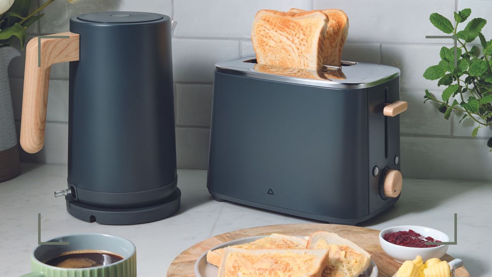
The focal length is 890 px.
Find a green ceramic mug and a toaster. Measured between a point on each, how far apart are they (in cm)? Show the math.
Green ceramic mug: pixel (85, 244), depth ≈ 79.3 cm
Toaster: pixel (307, 139), depth ≈ 107.7 cm
Offset in the image plane ≈ 23.6 cm
Depth offset = 107.7 - 79.3 = 28.4 cm
Distance = √(offset in the image plane² + depth offset²) = √(23.6² + 28.4²) = 36.9 cm
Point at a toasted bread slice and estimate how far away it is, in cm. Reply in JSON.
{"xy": [261, 244], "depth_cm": 93.5}
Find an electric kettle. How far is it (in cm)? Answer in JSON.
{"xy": [110, 115], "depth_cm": 106.3}
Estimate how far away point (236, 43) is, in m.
1.283
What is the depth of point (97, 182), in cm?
108.4
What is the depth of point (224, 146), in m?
1.148
